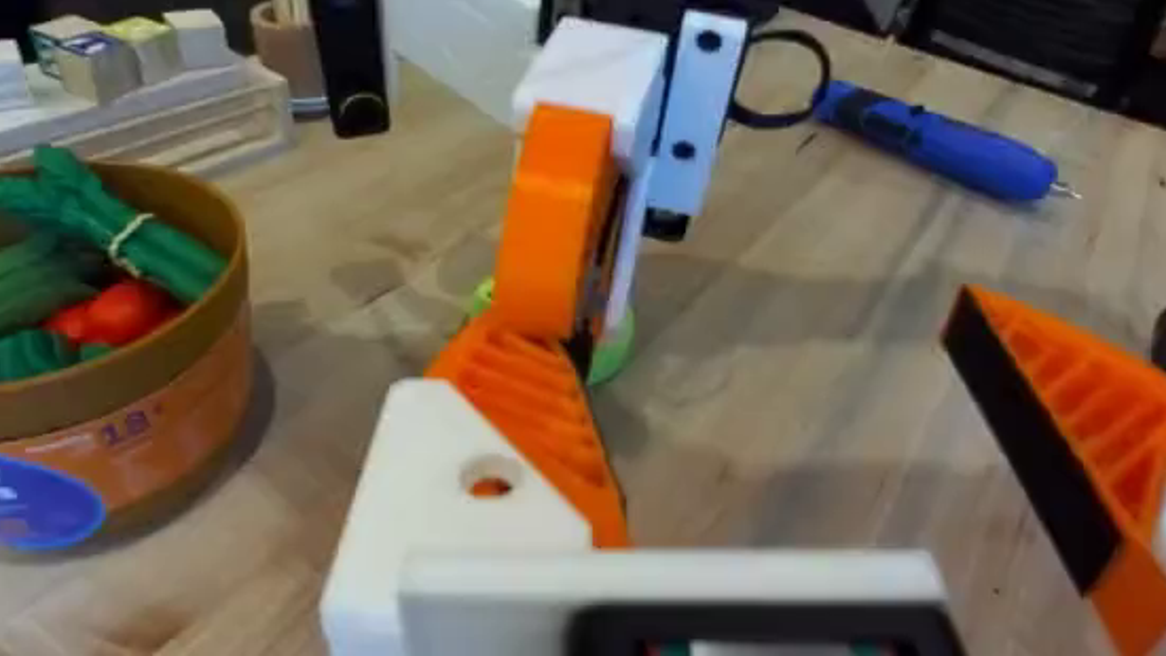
> Depth of the white holder from the viewer? No need to be exact.
Depth: 19 inches.
> What's the end-to-end length of the blue screwdriver? No need to be exact.
Around 8 inches long.
> Teleop here, how wide is the blue screwdriver so I can set the jaws? No need to be exact.
Maybe 2 inches.
> Can you see whether the blue screwdriver or the bucket is farther from the camera?
My answer is the blue screwdriver.
> how far away is the white holder seen at (166, 128) from the blue screwdriver seen at (932, 134)
No need to be exact.
Around 22 inches, point to point.
